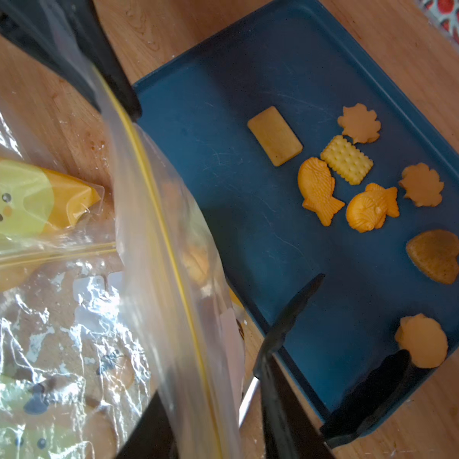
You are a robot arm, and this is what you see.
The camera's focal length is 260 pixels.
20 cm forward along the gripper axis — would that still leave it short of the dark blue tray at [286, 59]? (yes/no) Yes
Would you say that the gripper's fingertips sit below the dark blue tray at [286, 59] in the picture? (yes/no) Yes
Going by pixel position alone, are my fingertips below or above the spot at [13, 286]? Below
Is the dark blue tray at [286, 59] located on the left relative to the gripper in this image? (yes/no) No
